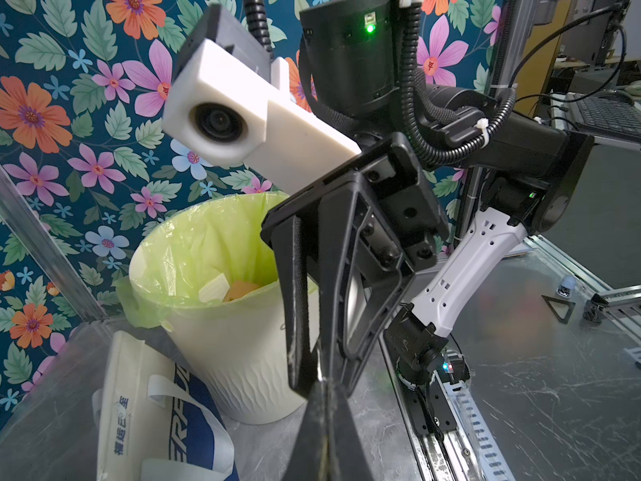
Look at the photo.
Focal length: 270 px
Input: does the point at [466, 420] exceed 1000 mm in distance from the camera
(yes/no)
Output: no
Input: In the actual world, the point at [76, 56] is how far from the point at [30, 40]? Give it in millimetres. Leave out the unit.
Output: 61
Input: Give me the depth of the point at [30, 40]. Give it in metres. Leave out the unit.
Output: 0.451
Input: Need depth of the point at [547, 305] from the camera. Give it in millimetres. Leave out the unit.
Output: 627
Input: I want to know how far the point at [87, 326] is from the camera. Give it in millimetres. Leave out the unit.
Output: 702
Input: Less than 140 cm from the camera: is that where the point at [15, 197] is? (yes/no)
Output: yes
